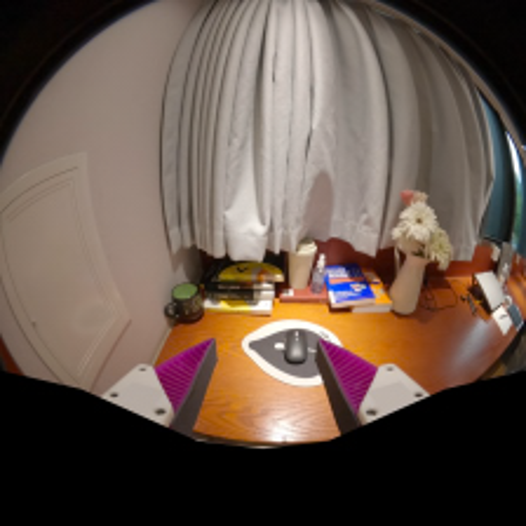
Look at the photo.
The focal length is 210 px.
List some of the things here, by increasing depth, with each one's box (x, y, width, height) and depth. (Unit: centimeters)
- white flower: [392, 202, 47, 42]; 42.3 cm
- white flower: [413, 190, 14, 12]; 42.8 cm
- white flower: [397, 235, 26, 21]; 47.5 cm
- black computer mouse: [284, 329, 24, 35]; 48.9 cm
- gray mouse pad: [249, 329, 70, 49]; 50.4 cm
- dark green mug: [164, 282, 40, 40]; 53.7 cm
- white flower vase: [390, 254, 40, 61]; 55.1 cm
- orange book: [352, 268, 40, 44]; 58.5 cm
- white paper cup: [289, 240, 28, 49]; 62.7 cm
- clear plastic bottle: [310, 254, 14, 40]; 63.2 cm
- blue book: [324, 263, 52, 45]; 65.3 cm
- yellow black book: [202, 256, 82, 35]; 66.7 cm

